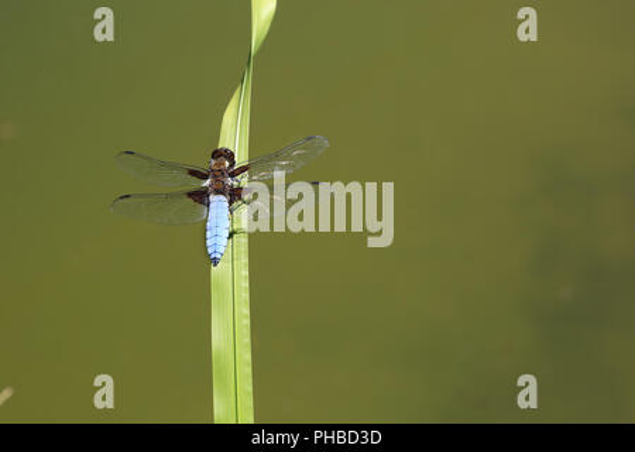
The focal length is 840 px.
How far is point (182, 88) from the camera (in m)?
0.365
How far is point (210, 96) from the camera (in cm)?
36.0
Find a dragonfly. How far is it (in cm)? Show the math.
Pixel: (208, 187)
Edges: (112, 209), (326, 147)
Size in the image = sqrt((326 - 112)^2 + (209 - 147)^2) = 223 px
Physical size: about 7.3 cm
Depth = focal length * physical size / size in the image = 840 * 7.3 / 223 = 27.5 cm
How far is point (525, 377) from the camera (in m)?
0.317
